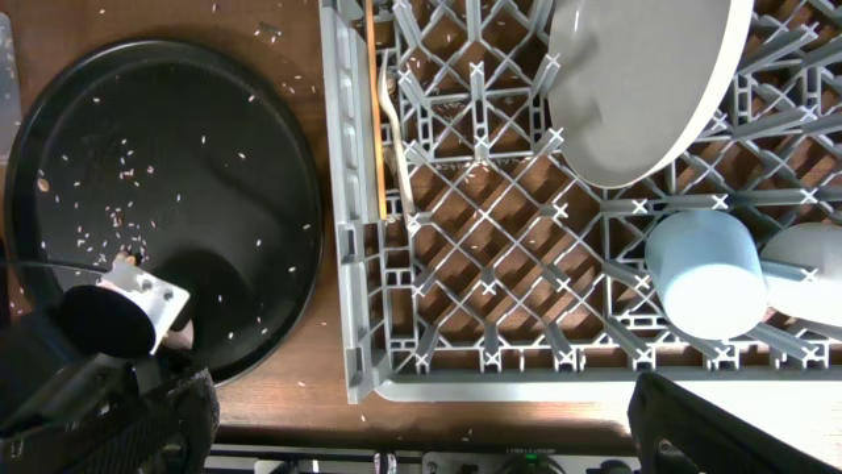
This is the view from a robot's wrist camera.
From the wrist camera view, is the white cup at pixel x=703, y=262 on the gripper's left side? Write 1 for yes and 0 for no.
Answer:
0
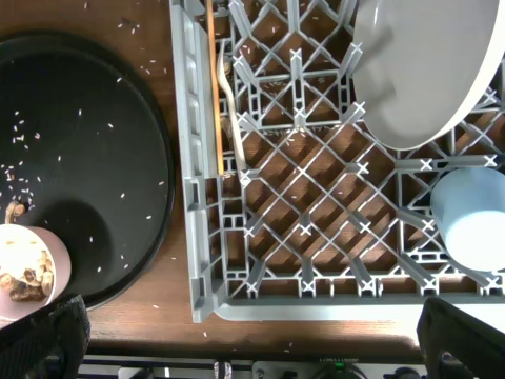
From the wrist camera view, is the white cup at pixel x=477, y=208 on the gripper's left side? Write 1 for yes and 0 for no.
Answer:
0
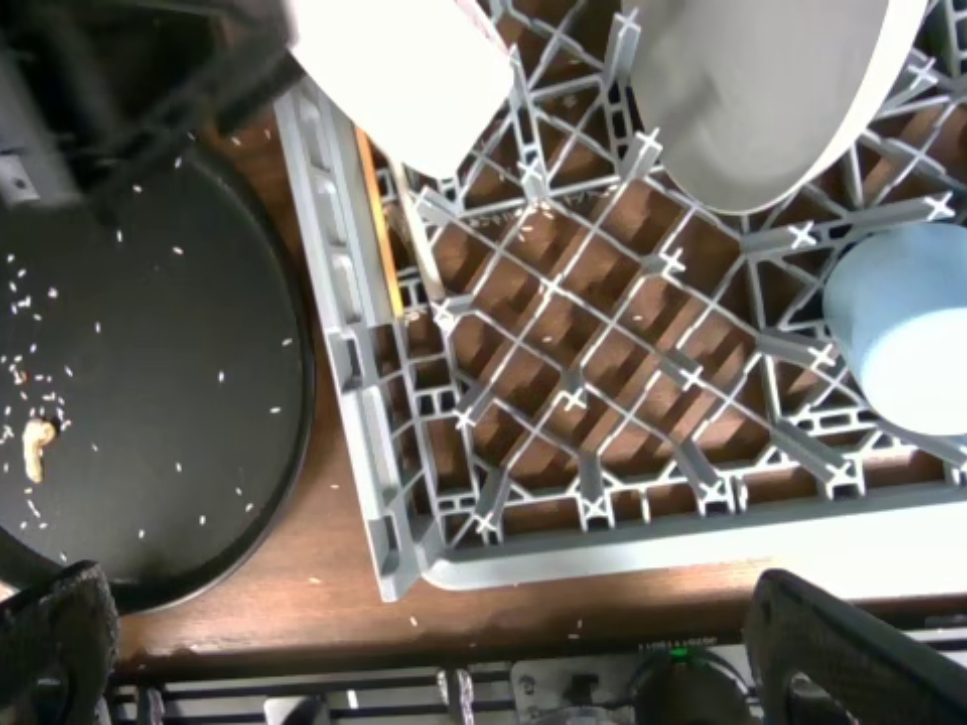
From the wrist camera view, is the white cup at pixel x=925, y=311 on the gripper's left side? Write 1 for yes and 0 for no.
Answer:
0
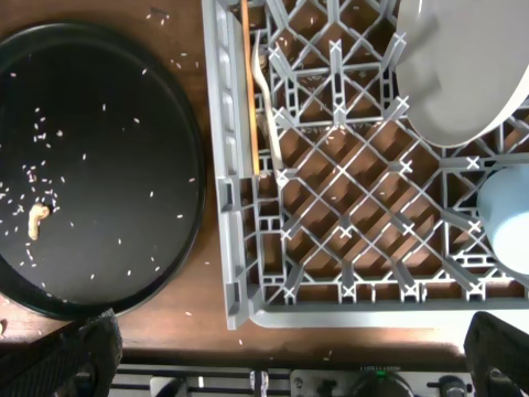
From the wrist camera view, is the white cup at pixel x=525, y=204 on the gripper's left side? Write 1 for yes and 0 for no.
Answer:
0
